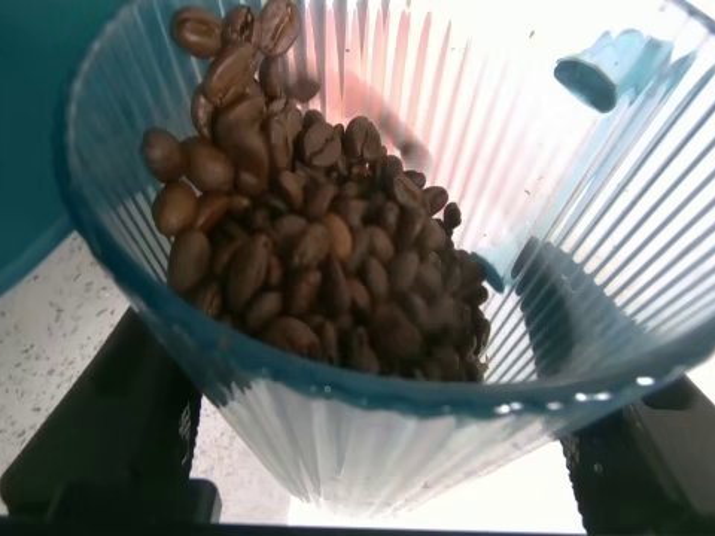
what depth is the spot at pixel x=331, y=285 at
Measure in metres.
~0.099 metres

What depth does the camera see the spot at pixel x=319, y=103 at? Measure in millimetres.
~129 millimetres

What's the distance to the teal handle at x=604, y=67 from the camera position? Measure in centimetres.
~11.1 centimetres

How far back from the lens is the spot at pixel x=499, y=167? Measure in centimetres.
~13.5 centimetres

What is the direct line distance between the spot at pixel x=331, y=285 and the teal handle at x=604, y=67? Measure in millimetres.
~79 millimetres

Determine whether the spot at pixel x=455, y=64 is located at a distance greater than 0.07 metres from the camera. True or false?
true

